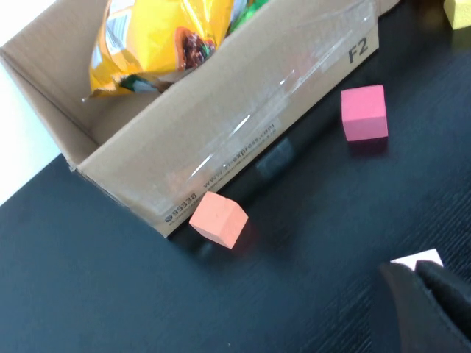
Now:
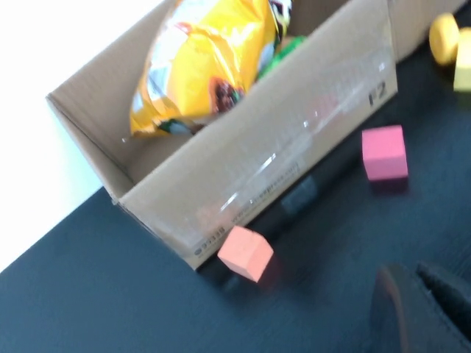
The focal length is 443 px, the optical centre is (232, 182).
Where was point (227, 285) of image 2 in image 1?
[200, 253]
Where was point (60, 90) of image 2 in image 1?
[12, 44]
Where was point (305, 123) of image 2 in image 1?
[282, 81]
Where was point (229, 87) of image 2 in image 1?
[198, 39]
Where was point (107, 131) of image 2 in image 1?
[67, 89]
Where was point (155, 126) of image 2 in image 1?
[116, 83]
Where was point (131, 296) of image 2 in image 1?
[99, 265]
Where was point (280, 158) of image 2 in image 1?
[254, 119]
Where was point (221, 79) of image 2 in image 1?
[189, 30]
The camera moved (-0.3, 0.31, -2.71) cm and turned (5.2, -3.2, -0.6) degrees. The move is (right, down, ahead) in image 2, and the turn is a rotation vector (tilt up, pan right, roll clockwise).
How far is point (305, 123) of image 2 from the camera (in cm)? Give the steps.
Match in image 1: (282, 81)
Lens distortion: small
Corrected for the turn = (282, 81) rotated by (-5.2, 3.2, 0.6) degrees = (307, 123)
Parallax in x = 307 - 305 = 2 px, too small to triangulate
Depth ≈ 44.8 cm
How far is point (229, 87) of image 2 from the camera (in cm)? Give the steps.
Match in image 1: (198, 39)
Lens distortion: small
Corrected for the turn = (198, 39) rotated by (-5.2, 3.2, 0.6) degrees = (225, 82)
Parallax in y = 82 - 87 = -5 px, too small to triangulate
Depth ≈ 35.4 cm
